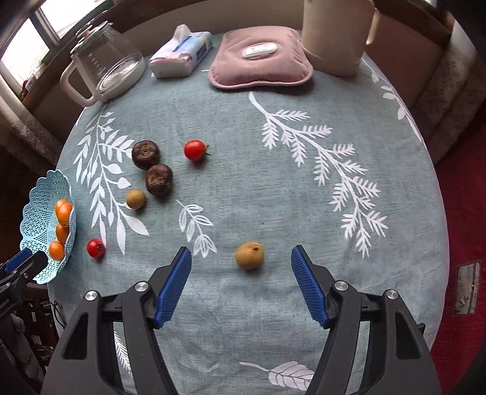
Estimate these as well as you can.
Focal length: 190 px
If I want to set a napkin beside the tan round fruit at pixel (250, 254) on the side facing the small red cherry tomato at pixel (95, 247), which side of the tan round fruit at pixel (250, 254) is that in the image, right or left? Answer in JSON.
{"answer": "left"}
Counting sideways only, which of the small red cherry tomato at pixel (95, 247) or the tan round fruit at pixel (250, 254) sits farther from the left side of the frame? Answer in JSON.
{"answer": "the tan round fruit"}
